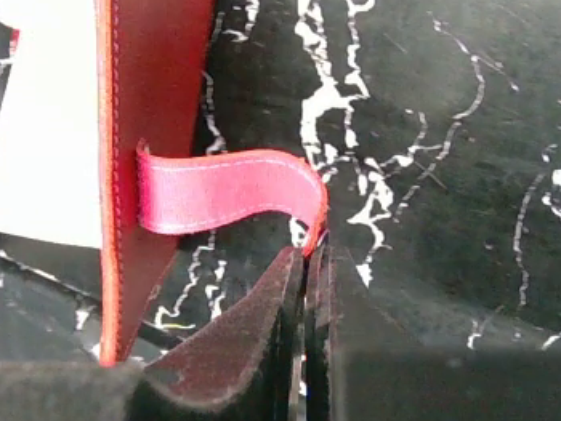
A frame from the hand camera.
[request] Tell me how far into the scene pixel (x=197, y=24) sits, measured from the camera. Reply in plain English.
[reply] The estimated depth of pixel (x=197, y=24) from the camera is 19.4 centimeters.
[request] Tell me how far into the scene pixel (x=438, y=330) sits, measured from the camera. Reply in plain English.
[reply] The estimated depth of pixel (x=438, y=330) from the camera is 19.5 centimeters.
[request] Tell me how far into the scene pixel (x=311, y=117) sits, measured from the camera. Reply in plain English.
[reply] The estimated depth of pixel (x=311, y=117) from the camera is 19.7 centimeters.
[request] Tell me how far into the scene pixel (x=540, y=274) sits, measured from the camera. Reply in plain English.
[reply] The estimated depth of pixel (x=540, y=274) from the camera is 17.3 centimeters.
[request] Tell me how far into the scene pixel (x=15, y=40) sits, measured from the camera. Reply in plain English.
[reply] The estimated depth of pixel (x=15, y=40) from the camera is 25.5 centimeters.
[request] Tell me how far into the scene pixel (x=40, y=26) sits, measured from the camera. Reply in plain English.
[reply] The estimated depth of pixel (x=40, y=26) from the camera is 21.1 centimeters.
